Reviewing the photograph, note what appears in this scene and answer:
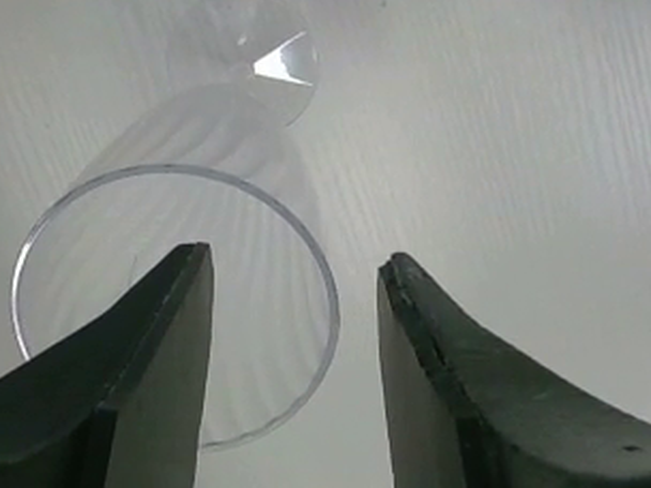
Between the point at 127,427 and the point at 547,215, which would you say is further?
the point at 547,215

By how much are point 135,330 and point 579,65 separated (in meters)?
0.27

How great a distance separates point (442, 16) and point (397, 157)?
0.195 feet

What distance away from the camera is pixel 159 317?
10.9 centimetres

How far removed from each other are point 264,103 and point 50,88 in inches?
3.40

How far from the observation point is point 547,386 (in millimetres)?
91

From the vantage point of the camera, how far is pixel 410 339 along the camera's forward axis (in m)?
0.11

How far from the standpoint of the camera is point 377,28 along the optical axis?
1.055 ft

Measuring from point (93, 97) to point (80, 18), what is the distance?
0.03m

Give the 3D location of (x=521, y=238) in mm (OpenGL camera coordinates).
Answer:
(82, 3, -358)

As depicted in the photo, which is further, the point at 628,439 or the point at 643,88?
the point at 643,88

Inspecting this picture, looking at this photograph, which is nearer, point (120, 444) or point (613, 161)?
point (120, 444)

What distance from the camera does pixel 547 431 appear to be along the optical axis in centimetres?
7.7

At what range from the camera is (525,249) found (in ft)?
1.18

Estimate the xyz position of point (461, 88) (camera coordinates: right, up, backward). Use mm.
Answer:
(54, 62, -332)

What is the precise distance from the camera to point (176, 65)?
325 millimetres

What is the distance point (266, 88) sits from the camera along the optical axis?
1.082 feet
